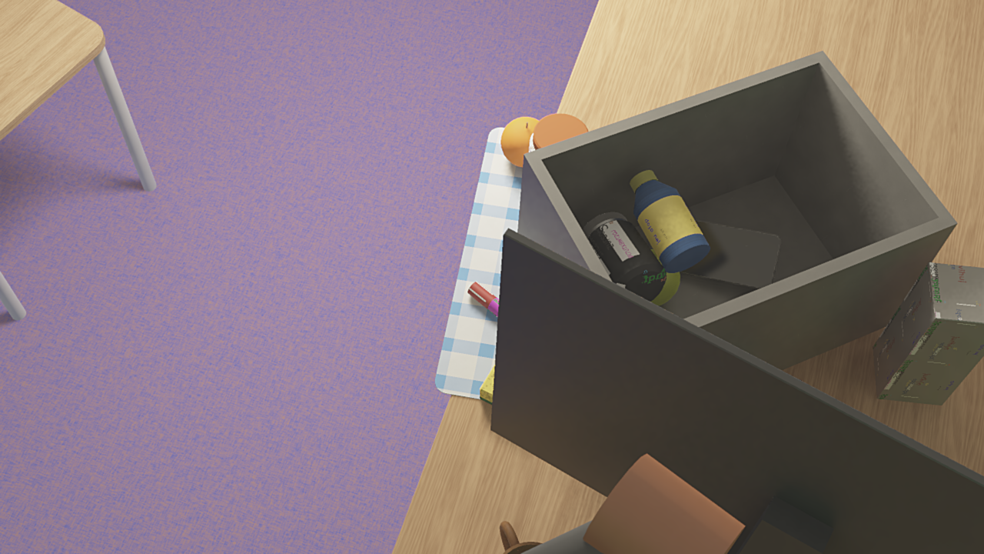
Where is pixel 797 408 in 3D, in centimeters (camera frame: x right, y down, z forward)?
(22.8, 9.9, 86.5)

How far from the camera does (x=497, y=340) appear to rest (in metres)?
1.057

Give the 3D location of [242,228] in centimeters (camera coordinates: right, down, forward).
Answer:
(-52.1, -10.2, 242.0)

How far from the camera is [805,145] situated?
4.631ft

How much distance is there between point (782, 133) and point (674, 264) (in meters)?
0.266

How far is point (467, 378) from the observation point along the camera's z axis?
1347mm

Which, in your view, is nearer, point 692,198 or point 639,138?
point 639,138

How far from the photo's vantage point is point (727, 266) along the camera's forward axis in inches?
55.06

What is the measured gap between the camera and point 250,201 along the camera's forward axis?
245.6 cm

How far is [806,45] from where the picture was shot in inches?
64.29

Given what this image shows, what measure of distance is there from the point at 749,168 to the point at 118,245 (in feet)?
4.719

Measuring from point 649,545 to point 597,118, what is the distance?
98.7 cm

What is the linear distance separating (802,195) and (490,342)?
1.446 feet

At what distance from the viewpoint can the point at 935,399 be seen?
4.379ft

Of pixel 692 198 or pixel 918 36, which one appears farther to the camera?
pixel 918 36

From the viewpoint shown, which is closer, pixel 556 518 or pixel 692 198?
pixel 556 518

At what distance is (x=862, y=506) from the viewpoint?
92.2 centimetres
